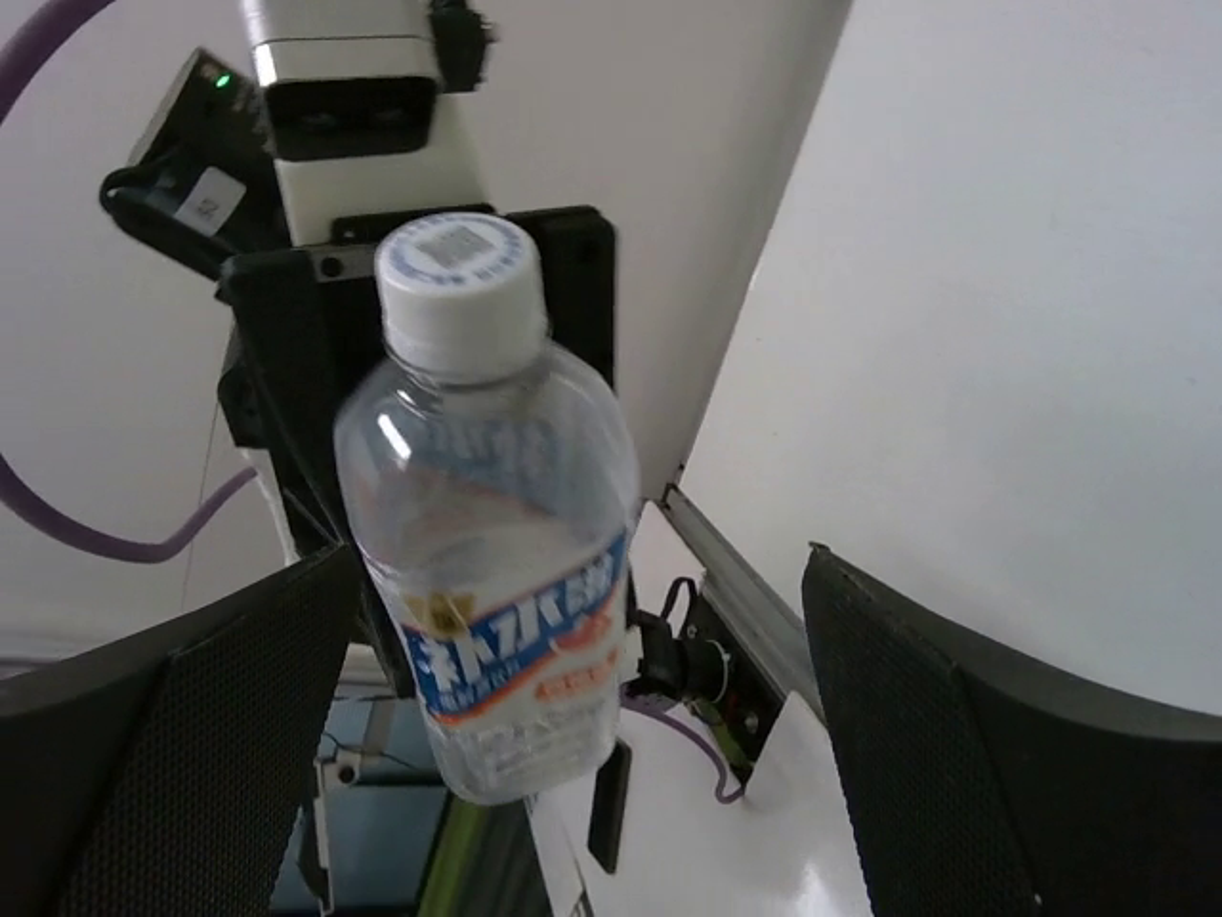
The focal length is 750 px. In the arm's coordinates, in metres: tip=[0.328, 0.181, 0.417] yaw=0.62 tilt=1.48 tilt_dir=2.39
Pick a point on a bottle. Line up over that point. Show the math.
Bottle: at (501, 574)
Spot straight below the gripper: right of the picture
Gap right in the picture ~ -0.027 m
Gap up in the picture ~ 0.002 m
Picture right, in the arm's axes = (cos(yaw), sin(yaw)) = (cos(0.62), sin(0.62)) = (0.814, 0.581)
Picture up, in the arm's axes = (-sin(yaw), cos(yaw)) = (-0.581, 0.814)
Move = gap right * picture right + gap up * picture up = -0.027 * (0.814, 0.581) + 0.002 * (-0.581, 0.814) = (-0.023, -0.014) m
Goal = tip + move = (0.328, 0.181) + (-0.023, -0.014) = (0.305, 0.167) m
Length of the move = sqrt((-0.023)**2 + (-0.014)**2) = 0.027 m
Lined up to begin with (within 0.02 m)? 0.027 >= 0.02, so no
